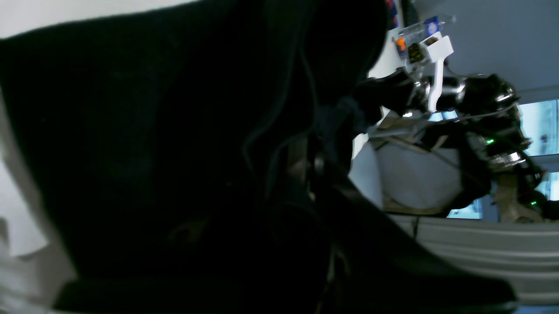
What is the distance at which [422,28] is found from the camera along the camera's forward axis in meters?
0.792

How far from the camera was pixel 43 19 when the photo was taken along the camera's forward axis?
11.7 cm

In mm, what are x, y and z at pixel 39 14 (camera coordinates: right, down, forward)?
(-123, -73, 116)

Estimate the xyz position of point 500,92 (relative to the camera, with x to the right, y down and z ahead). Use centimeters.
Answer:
(34.2, -10.7, 37.0)

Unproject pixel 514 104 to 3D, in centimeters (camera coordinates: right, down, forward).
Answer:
(36.6, -8.8, 37.1)

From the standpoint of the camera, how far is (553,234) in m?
0.225

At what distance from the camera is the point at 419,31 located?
0.795 m

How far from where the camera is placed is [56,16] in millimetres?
121

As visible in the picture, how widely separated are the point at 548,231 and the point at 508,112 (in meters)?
0.228

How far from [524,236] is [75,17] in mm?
400

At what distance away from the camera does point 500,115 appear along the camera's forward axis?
0.376 m

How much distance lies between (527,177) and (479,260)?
0.808 ft

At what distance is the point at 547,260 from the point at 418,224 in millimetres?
111

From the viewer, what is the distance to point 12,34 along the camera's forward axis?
0.107 m

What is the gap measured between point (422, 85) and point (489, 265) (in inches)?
10.15

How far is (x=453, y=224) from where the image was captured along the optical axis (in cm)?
27.2

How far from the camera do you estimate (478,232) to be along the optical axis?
0.828 feet
